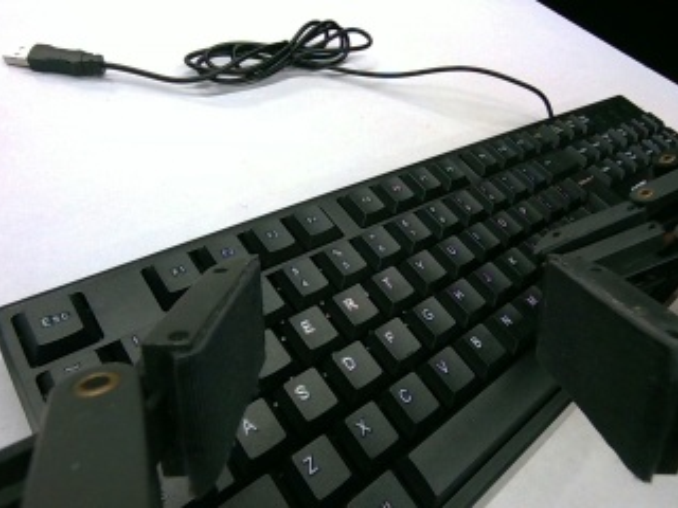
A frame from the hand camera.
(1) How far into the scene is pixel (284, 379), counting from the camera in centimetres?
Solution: 14.9
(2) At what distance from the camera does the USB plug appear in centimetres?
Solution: 25.0
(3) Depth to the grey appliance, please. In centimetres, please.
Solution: Not in view.
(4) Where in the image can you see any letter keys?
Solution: (397, 337)
